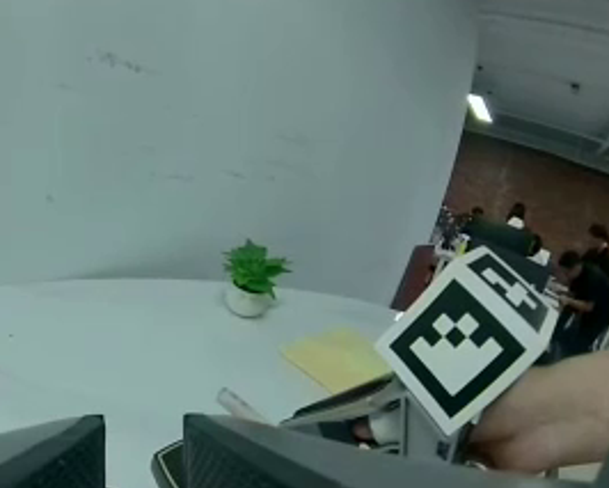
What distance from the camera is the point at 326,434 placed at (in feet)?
0.745

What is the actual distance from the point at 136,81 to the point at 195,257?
330mm

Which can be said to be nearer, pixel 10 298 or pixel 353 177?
pixel 10 298

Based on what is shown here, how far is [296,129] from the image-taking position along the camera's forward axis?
29.07 inches

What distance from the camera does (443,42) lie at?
1.356 m

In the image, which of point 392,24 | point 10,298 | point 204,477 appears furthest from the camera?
point 392,24

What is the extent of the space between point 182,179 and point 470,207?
5.938 m

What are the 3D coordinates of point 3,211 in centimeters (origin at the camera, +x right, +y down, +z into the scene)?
(-35.4, -4.4, 30.6)

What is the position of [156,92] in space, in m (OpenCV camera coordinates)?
(-0.195, -0.222, 0.441)

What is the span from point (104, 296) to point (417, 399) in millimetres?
397

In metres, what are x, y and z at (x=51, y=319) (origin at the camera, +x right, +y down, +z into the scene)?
(-0.284, 0.091, 0.317)

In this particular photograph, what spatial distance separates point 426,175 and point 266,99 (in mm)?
1171

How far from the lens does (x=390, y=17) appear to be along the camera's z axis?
944 mm

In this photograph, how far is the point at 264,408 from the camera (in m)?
0.337

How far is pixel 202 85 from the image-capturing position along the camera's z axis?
504 mm

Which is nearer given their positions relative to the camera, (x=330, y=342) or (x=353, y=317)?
(x=330, y=342)

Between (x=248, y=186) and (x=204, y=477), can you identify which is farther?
(x=248, y=186)

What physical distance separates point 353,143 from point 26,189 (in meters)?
0.819

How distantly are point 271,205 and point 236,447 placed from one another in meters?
0.686

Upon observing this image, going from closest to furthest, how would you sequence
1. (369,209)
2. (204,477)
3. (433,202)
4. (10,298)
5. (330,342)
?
(204,477)
(10,298)
(330,342)
(369,209)
(433,202)

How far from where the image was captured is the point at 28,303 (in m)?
0.322

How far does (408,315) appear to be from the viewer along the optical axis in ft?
0.655

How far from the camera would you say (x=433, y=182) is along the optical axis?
1.774 meters
